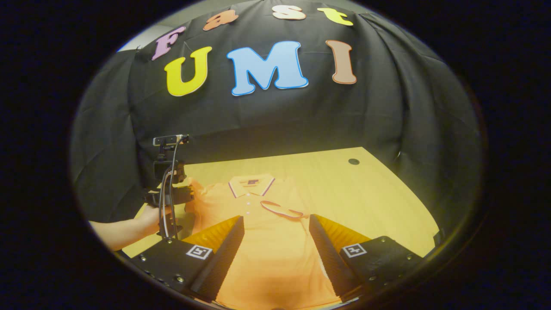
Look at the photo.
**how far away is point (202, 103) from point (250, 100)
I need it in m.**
0.230m

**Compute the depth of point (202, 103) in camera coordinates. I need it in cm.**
53.2cm

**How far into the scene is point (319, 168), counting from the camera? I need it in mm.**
528mm

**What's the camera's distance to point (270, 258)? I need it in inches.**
8.8in

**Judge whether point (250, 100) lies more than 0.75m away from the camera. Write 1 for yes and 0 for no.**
0

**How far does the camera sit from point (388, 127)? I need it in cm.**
58.5cm

